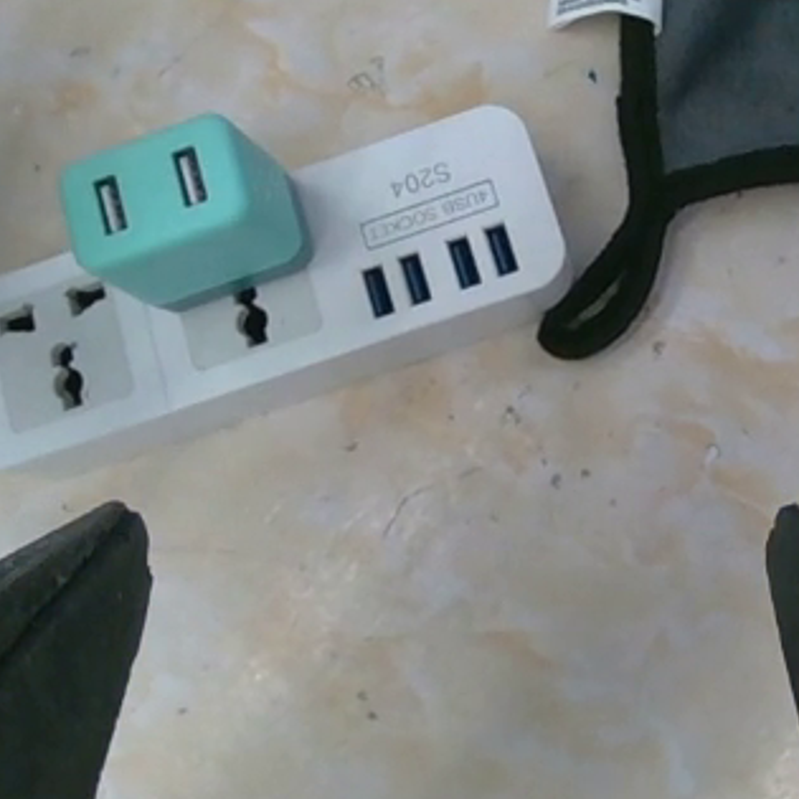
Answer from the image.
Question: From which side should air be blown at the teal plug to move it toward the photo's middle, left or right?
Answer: left

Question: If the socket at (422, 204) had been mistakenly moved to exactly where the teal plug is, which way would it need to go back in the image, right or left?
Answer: right

